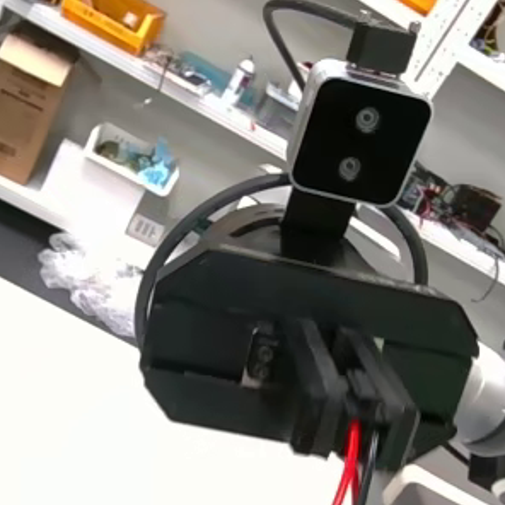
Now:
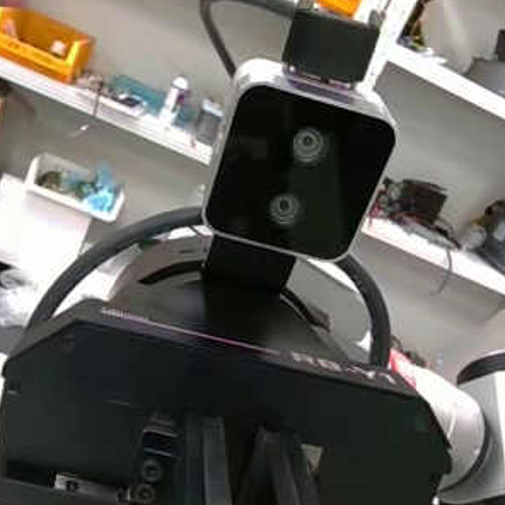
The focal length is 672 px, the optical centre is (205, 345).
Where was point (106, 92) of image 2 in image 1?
[173, 68]
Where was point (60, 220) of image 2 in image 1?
[114, 190]
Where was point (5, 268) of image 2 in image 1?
[56, 231]
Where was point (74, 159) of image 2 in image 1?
[133, 131]
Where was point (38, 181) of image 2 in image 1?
[97, 149]
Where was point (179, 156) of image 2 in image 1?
[239, 138]
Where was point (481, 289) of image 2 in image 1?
out of view
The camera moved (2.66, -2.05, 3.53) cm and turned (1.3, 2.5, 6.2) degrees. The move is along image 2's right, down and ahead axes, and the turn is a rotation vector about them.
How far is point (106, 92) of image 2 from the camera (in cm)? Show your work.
In image 1: (173, 68)
Lens distortion: small
With the camera's turn undone = (173, 68) rotated by (-1.3, -2.5, -6.2) degrees = (115, 91)
Shift in x = 115 - 106 = 9 px, too small to triangulate
Estimated depth ≈ 238.6 cm
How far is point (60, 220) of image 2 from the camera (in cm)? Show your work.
In image 1: (114, 190)
Lens distortion: small
With the camera's turn undone = (114, 190) rotated by (-1.3, -2.5, -6.2) degrees = (69, 217)
Shift in x = 69 - 60 = 9 px, too small to triangulate
Estimated depth ≈ 246.7 cm
